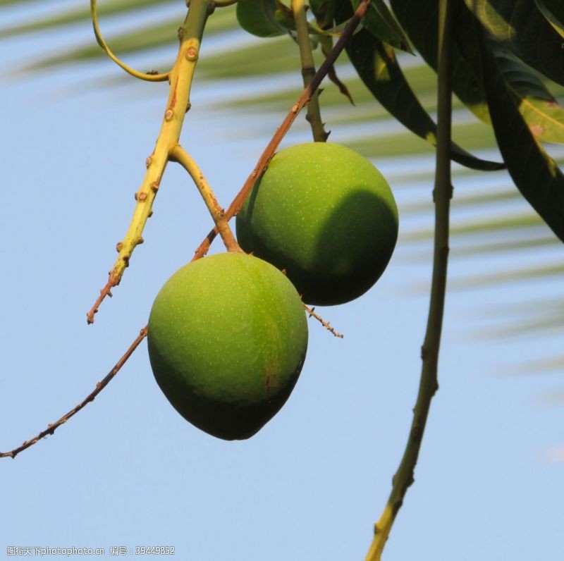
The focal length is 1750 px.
- Does the green mango at <228, 343> surpass 3 cm in width?
- Yep
- depth from camera for the leaf at <399, 93>
Round it. Tell me briefly.
- Measured from the camera, the leaf at <399, 93> is 107 cm away.
- What's the camera's distance to the brown branch at <101, 299>? Round it. Tell me briefly.
- The depth of the brown branch at <101, 299> is 79 cm.
- Find the depth of the green mango at <228, 343>. Round it. Tell me briefly.
- Looking through the camera, the green mango at <228, 343> is about 83 cm away.
